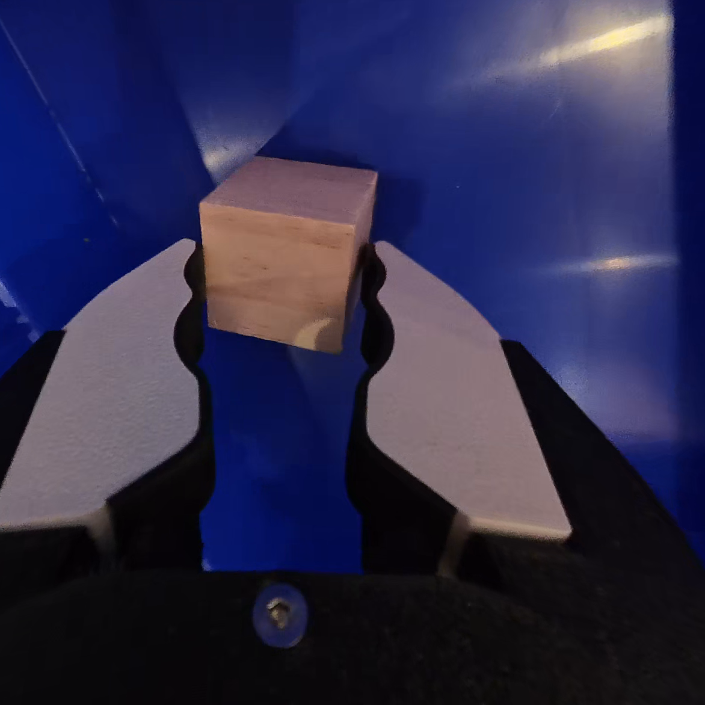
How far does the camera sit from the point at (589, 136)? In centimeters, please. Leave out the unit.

12.9

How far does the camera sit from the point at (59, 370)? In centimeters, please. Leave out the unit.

7.9

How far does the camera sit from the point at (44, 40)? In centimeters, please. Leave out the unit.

12.0

